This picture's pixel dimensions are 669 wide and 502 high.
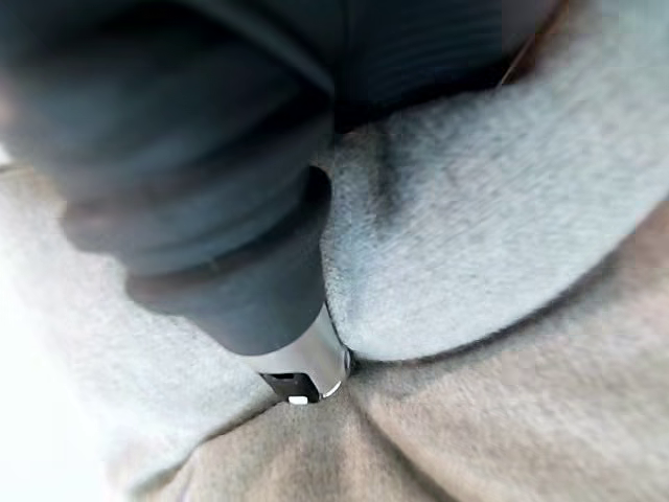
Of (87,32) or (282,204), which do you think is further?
(282,204)

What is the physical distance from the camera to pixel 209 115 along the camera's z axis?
55 mm

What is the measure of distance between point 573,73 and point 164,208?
0.384 feet

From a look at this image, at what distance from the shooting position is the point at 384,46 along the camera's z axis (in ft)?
0.23

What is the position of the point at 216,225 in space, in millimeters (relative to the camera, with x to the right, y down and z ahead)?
(-25, -9, 73)

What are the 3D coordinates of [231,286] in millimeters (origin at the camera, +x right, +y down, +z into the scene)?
(-26, 6, 87)

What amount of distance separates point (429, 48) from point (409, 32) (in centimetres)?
1.1

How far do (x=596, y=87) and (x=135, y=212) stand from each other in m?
0.13

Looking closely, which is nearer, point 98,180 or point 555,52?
point 98,180

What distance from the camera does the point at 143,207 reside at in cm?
6.5

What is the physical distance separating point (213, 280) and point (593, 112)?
0.12 meters

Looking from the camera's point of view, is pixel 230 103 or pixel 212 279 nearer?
pixel 230 103

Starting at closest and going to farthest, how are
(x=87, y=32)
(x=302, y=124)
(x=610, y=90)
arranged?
(x=87, y=32) → (x=302, y=124) → (x=610, y=90)

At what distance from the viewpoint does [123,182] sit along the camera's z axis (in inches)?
2.39

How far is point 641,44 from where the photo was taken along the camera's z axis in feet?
0.28

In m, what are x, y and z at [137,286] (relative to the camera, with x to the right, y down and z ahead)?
(-0.054, 0.007, 0.091)

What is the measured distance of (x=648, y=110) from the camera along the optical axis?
0.09 m

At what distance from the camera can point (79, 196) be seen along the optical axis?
0.221 feet

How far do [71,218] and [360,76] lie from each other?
0.08m

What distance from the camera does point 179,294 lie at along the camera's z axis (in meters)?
0.09

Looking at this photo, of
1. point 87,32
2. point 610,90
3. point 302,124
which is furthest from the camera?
point 610,90

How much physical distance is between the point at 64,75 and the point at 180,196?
0.02 metres

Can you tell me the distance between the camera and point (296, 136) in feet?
0.23
